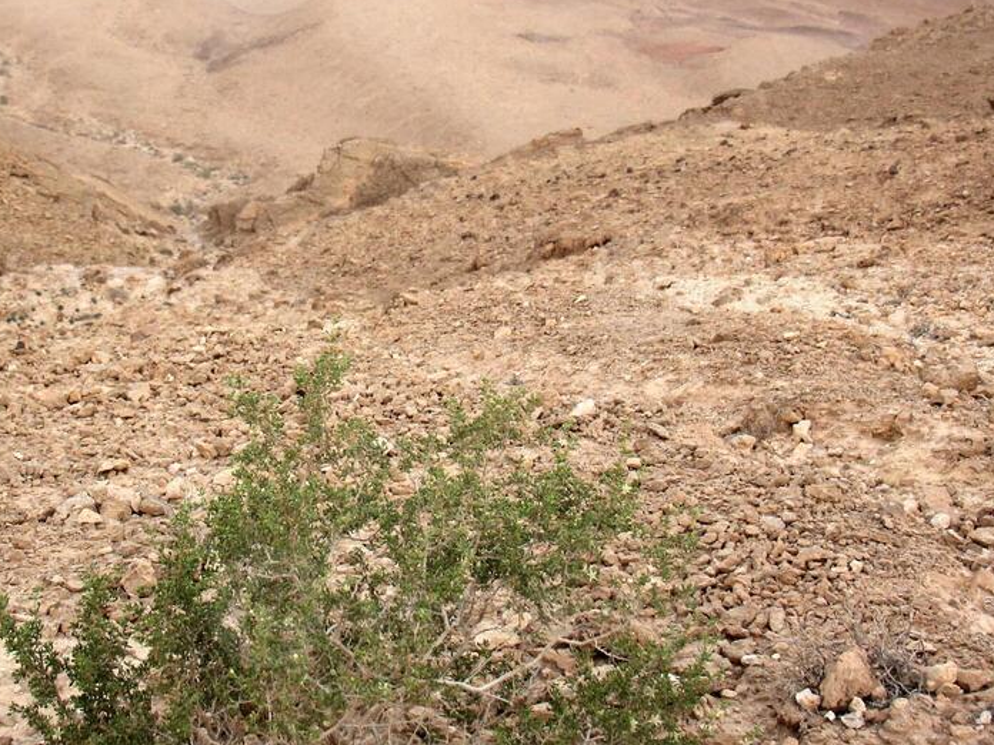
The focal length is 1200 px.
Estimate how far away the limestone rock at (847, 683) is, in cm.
331.2
